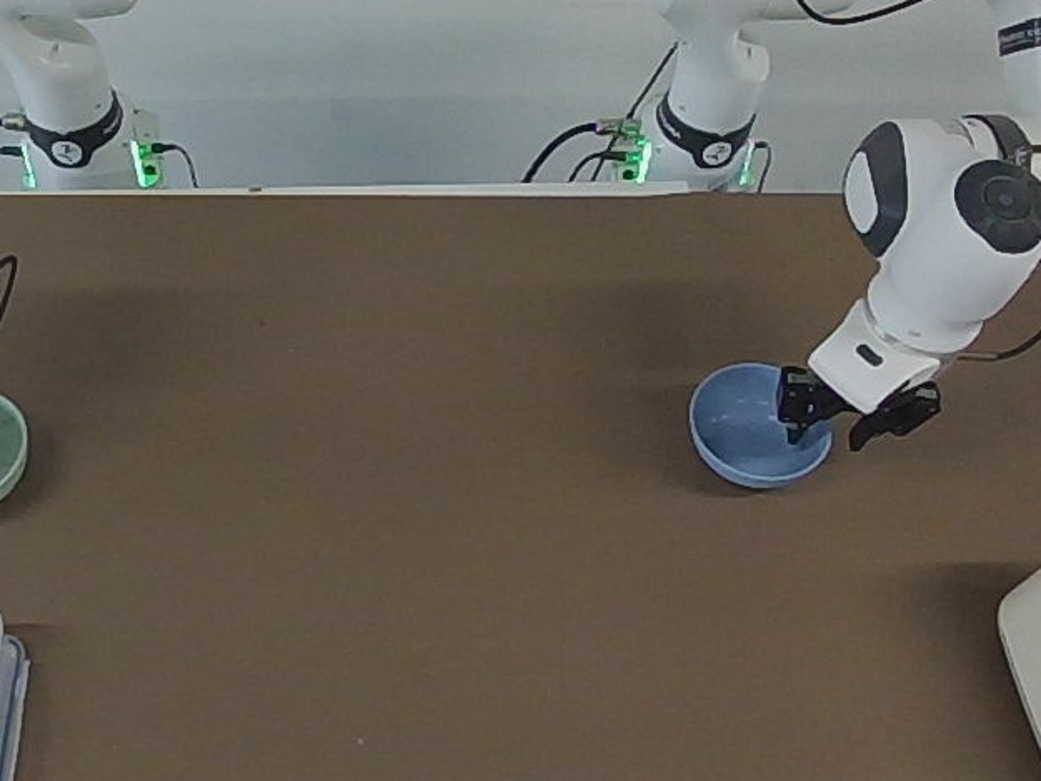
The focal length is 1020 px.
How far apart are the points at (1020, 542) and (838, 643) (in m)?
0.231
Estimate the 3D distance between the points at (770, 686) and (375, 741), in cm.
35.1
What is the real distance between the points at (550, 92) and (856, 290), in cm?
89.4
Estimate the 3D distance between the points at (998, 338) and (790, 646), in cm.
47.9
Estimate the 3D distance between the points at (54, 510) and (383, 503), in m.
0.320
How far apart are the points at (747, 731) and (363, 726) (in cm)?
32.9
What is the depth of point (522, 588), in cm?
95.0
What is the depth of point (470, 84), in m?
1.886
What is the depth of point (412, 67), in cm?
185.0
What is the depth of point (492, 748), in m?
0.866
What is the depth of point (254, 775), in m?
0.849
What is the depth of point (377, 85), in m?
1.877
